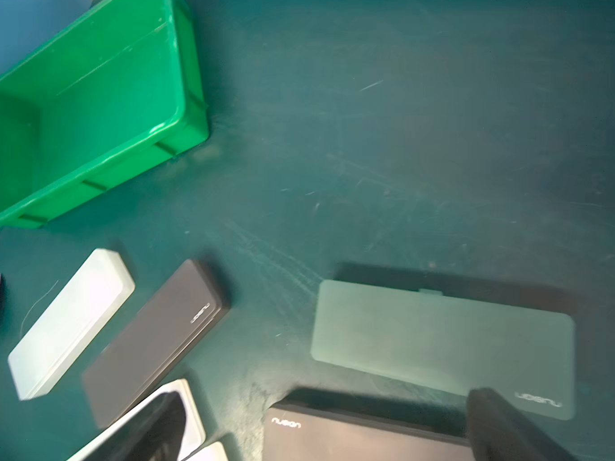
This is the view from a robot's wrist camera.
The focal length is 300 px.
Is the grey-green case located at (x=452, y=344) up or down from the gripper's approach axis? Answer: down
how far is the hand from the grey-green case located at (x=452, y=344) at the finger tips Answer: 0.182 m
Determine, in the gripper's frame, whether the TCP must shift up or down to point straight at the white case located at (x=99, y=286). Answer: down
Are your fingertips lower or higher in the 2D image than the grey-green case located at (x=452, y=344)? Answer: lower
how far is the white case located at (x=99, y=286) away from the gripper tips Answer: 0.399 m
